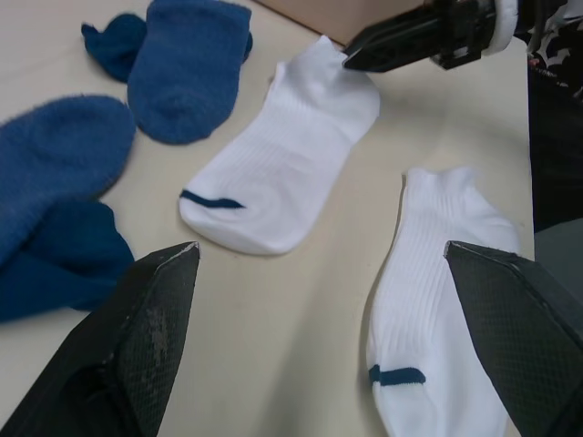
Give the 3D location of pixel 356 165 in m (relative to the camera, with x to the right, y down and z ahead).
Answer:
(0.051, -0.041, 0.282)

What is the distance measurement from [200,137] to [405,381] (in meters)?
0.201

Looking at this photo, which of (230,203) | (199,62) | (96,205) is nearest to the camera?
(96,205)

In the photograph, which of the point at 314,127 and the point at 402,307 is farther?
the point at 314,127

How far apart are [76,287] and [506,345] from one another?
0.155 meters

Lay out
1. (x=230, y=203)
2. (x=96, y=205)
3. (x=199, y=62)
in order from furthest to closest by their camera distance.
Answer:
(x=199, y=62), (x=230, y=203), (x=96, y=205)

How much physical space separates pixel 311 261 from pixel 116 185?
0.127 metres

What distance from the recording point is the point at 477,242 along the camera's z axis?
257 mm

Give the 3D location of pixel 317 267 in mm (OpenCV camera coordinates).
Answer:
(16, 29, 213)

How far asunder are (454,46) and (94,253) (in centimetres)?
27.1

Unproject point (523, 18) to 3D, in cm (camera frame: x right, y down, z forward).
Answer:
(16.3, -14.0, 24.8)

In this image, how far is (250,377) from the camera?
166 mm

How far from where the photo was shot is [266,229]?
0.220 meters

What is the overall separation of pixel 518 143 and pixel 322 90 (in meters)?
0.226

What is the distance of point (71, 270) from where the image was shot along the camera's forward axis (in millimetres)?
166

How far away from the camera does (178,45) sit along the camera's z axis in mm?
292

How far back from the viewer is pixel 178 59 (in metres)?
0.284

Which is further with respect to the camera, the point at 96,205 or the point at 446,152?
the point at 446,152

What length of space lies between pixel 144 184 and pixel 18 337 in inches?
4.10

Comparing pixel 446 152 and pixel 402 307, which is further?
pixel 446 152

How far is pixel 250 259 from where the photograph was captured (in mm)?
205

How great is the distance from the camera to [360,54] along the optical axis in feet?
0.877

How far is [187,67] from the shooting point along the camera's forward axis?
11.12 inches
